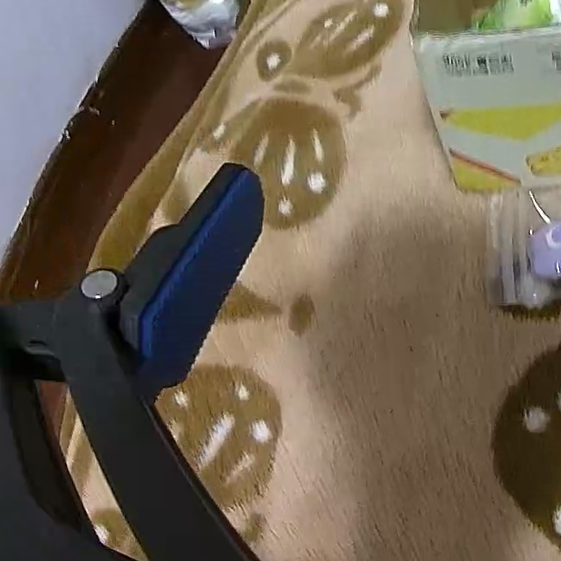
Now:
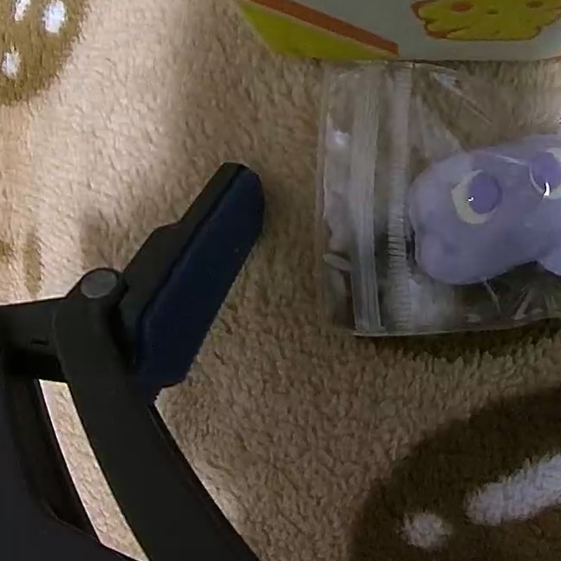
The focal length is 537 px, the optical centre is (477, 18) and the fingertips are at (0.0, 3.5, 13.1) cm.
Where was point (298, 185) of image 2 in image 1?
[476, 246]
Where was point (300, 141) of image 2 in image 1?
[476, 228]
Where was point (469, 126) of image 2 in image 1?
[552, 213]
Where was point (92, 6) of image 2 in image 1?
[344, 175]
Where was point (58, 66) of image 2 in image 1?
[322, 206]
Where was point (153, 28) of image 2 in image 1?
[389, 183]
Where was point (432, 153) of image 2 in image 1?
[536, 226]
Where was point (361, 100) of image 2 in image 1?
[504, 208]
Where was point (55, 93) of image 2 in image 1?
[320, 220]
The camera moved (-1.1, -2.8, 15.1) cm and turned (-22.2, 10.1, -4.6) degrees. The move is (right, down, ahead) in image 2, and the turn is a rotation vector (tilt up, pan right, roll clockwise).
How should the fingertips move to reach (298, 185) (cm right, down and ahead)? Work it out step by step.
Same point in image 1: (476, 246)
Lens distortion: too large to triangulate
Estimated depth ≈ 11.1 cm
Right of the camera ≈ -4.0 cm
Down from the camera ≈ 3.7 cm
From the fingertips = (right, down, depth) - fingertips = (-4.0, 3.7, 11.1) - (0.0, 3.5, 13.1) = (-4.0, 0.2, -2.0) cm
Between the fingers? maybe
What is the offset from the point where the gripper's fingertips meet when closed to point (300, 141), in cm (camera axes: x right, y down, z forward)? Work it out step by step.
Same point in image 1: (476, 228)
Lens distortion: too large to triangulate
Estimated depth ≈ 11.5 cm
Right of the camera ≈ -4.0 cm
Down from the camera ≈ 2.8 cm
From the fingertips = (right, down, depth) - fingertips = (-4.0, 2.8, 11.5) - (0.0, 3.5, 13.1) = (-4.0, -0.7, -1.6) cm
Between the fingers? maybe
